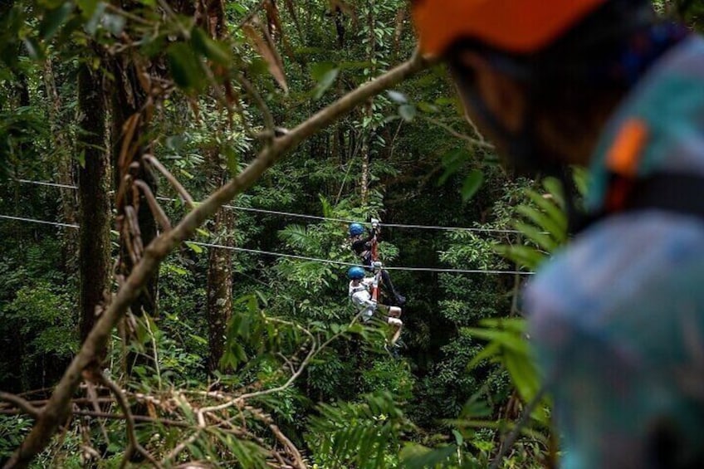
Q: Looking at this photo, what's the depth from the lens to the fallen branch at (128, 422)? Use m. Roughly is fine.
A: 4.2
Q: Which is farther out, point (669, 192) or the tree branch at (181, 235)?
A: tree branch at (181, 235)
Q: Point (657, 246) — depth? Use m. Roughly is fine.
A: 3.0
